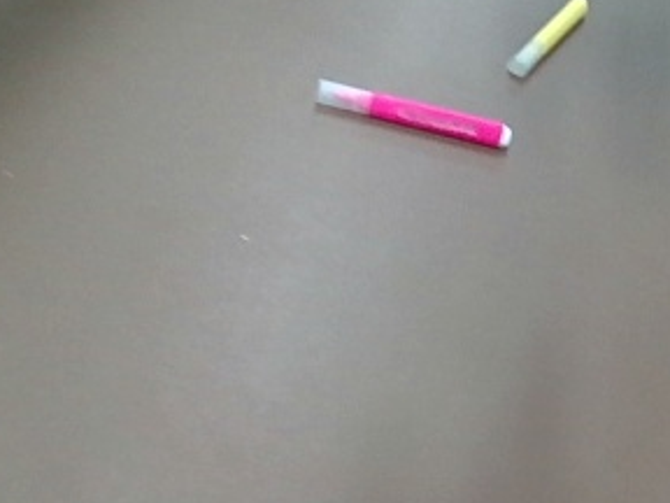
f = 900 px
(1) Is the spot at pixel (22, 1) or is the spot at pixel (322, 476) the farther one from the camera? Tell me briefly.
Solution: Farther: the spot at pixel (22, 1)
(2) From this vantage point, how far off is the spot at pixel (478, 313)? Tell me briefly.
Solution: About 0.516 m from the camera.
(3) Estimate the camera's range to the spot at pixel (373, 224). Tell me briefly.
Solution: 0.553 m.
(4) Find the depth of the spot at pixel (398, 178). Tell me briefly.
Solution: Maybe 0.588 m.
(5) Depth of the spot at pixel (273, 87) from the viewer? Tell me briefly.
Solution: I'd estimate 0.631 m.
